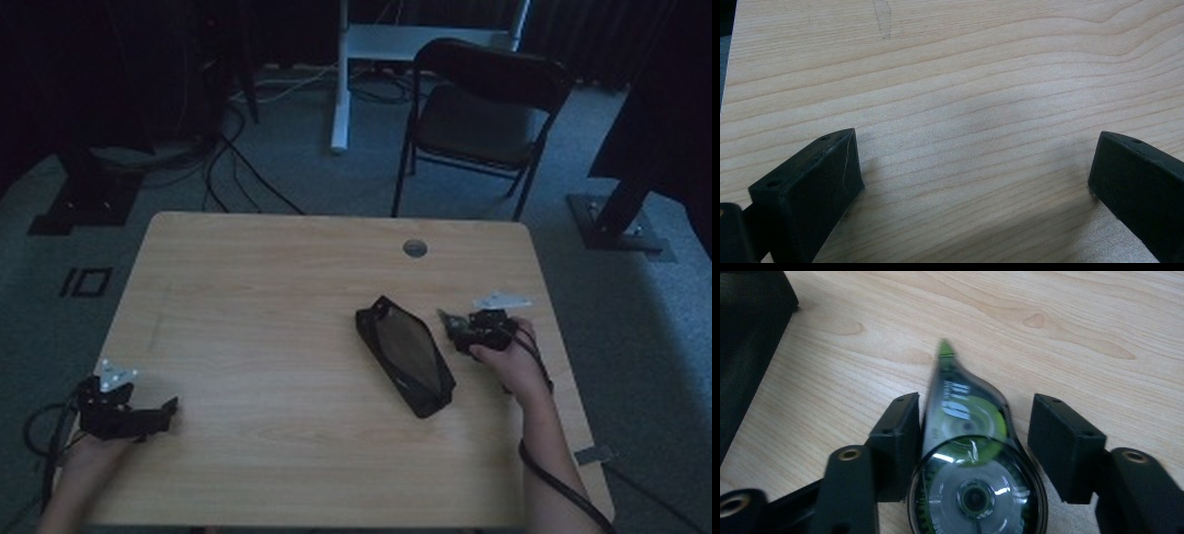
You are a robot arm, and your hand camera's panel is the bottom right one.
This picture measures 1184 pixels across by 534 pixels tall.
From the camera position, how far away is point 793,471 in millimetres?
101

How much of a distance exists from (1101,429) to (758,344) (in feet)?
0.57

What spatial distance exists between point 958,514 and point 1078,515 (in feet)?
0.17

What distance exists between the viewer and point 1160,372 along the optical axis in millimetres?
127

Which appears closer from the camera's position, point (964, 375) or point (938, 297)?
point (964, 375)

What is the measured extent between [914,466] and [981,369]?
0.07m

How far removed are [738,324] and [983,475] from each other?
0.12 metres

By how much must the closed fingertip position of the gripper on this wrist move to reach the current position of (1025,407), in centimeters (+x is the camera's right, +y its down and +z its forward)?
(2.7, -0.4, 0.4)

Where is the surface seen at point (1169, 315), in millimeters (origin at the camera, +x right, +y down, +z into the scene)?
(136, -54, 148)

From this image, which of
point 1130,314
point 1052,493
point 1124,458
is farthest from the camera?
point 1130,314

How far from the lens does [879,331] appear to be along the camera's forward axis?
14.3 centimetres

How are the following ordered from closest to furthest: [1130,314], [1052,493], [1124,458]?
1. [1124,458]
2. [1052,493]
3. [1130,314]

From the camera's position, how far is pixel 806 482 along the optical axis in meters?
0.10

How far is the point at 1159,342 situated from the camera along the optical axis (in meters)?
0.14

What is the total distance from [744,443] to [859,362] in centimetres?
6.4

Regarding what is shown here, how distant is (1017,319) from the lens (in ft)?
0.48

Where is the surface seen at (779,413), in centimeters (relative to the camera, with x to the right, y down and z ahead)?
(-8.4, 0.5, 11.6)

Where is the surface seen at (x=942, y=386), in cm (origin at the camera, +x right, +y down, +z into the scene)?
(-0.4, -0.6, 9.6)

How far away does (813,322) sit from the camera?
0.15 metres

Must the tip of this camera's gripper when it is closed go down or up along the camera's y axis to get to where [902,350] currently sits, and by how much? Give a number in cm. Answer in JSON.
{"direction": "up", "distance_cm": 3.6}

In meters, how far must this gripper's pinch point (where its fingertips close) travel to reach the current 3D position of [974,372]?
0.03

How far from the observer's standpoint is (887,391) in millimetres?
121

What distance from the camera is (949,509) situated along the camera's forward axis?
7.2cm

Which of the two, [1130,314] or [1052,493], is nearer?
[1052,493]

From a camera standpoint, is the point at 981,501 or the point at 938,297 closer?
the point at 981,501

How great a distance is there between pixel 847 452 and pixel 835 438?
51 mm

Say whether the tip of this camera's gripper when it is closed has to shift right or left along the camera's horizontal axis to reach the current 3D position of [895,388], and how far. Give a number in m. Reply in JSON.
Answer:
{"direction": "left", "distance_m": 0.038}
